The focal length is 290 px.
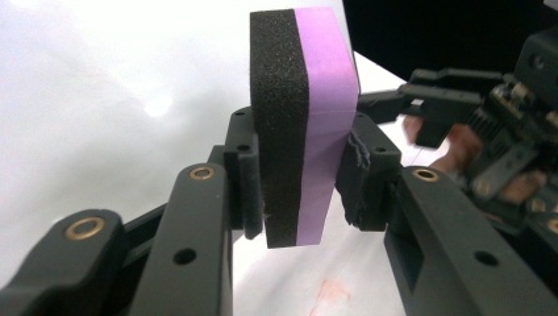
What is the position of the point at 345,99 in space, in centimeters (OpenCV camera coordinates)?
(2.0, -1.8, 8.5)

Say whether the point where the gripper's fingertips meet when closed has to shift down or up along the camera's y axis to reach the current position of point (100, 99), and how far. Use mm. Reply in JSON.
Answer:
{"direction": "up", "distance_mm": 27}

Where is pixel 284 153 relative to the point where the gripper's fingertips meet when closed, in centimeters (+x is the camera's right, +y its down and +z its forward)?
(-0.3, 0.3, -1.1)

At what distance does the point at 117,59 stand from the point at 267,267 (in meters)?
0.179

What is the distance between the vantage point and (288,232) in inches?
5.37

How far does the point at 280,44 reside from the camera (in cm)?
9.0

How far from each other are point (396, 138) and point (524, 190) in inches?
9.66

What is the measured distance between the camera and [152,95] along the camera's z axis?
6.72 inches

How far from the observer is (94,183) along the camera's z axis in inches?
5.91

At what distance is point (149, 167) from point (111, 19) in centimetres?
8.4

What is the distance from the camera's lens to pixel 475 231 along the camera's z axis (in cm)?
5.8

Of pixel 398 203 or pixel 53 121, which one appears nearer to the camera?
pixel 398 203

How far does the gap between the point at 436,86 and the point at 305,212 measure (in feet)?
0.474

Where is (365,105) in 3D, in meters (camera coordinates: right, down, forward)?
(0.055, -0.034, 0.184)

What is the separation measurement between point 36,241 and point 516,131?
0.857ft

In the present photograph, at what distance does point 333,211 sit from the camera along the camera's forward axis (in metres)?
0.283

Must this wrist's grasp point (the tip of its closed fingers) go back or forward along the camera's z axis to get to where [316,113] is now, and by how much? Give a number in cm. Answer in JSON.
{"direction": "back", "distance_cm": 2.1}

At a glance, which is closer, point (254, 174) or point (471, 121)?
point (254, 174)

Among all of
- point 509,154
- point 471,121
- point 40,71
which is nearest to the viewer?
point 40,71

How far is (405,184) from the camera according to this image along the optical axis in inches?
2.92

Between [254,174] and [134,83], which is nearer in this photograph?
[254,174]

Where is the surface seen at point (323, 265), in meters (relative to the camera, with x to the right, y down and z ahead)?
(0.037, 0.091, 0.243)

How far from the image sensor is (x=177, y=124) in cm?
18.2

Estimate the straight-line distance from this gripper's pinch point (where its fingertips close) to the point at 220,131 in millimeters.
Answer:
111

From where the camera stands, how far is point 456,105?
185 millimetres

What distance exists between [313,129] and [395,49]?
2.665ft

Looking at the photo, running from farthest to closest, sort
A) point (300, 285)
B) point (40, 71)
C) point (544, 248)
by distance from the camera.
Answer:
point (300, 285) → point (40, 71) → point (544, 248)
